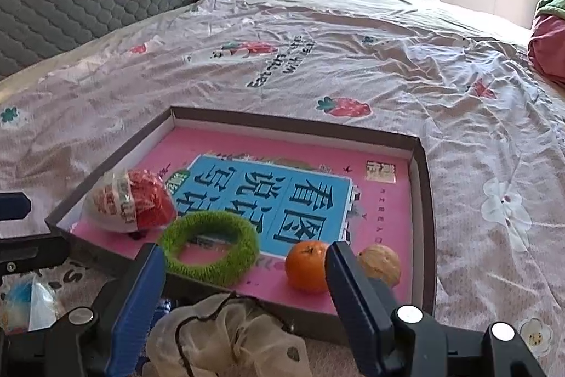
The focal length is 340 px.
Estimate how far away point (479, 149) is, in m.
0.355
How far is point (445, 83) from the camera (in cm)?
51.0
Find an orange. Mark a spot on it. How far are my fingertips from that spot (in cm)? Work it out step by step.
Where the fingertips would meet: at (250, 254), depth ≈ 12.9 cm
Orange: at (304, 264), depth ≈ 21.1 cm
Ahead = object depth - fingertip depth = 21.1 - 12.9 = 8.2 cm
Right of the fingertips ≈ 3.6 cm
Down from the fingertips ≈ 3.0 cm
Straight-line distance = √(ahead² + right² + down²) = √(8.2² + 3.6² + 3.0²) = 9.4 cm
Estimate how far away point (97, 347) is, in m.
0.063
